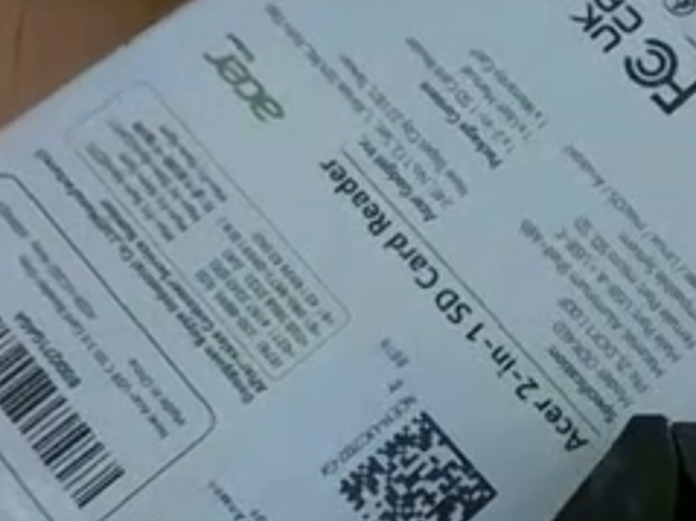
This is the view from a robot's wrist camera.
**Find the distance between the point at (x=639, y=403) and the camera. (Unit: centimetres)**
10.2 cm

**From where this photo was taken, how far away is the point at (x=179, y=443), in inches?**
4.2 in

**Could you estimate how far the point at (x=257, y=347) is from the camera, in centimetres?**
11.0 cm

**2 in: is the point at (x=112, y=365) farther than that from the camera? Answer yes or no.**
yes

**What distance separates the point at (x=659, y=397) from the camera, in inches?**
4.0 in

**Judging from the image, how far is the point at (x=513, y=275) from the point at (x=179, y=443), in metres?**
0.041 m

